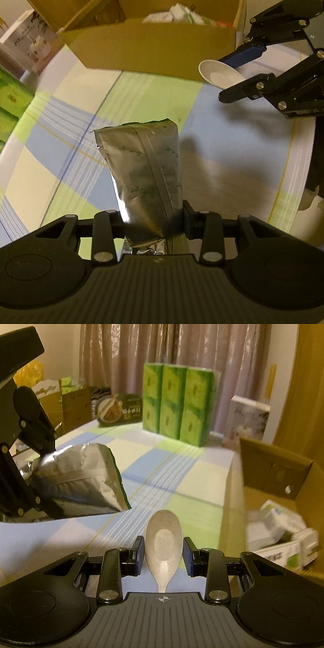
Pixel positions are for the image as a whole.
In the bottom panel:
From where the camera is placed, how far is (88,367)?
5.283ft

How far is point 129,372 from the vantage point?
1487mm

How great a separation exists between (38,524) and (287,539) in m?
0.453

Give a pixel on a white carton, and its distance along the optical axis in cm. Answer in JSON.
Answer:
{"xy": [246, 424], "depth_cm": 54.0}

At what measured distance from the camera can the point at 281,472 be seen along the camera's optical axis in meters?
0.387

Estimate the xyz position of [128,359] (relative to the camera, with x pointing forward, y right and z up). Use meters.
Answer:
(1.421, -0.310, 1.175)

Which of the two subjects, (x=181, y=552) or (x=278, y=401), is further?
(x=278, y=401)

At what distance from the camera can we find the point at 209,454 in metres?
0.572

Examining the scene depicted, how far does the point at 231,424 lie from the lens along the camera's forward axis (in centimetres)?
56.8

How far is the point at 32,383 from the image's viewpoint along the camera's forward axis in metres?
1.107

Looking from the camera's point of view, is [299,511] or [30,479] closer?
[30,479]

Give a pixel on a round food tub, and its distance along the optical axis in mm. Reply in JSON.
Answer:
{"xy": [119, 411], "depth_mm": 688}

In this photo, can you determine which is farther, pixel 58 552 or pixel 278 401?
pixel 278 401

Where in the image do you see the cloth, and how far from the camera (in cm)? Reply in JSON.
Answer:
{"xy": [168, 473], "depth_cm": 45.9}

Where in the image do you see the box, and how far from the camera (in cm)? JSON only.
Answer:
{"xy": [275, 483], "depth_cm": 40.7}

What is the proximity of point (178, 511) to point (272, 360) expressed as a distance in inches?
44.93

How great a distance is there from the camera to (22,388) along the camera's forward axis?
0.143 meters

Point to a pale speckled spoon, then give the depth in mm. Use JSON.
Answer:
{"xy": [163, 543], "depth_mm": 140}

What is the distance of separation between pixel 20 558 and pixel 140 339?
1.741 metres

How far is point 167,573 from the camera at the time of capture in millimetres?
125

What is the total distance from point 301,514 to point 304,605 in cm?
42.6

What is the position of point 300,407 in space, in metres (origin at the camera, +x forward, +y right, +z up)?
(0.529, 0.529, 0.313)
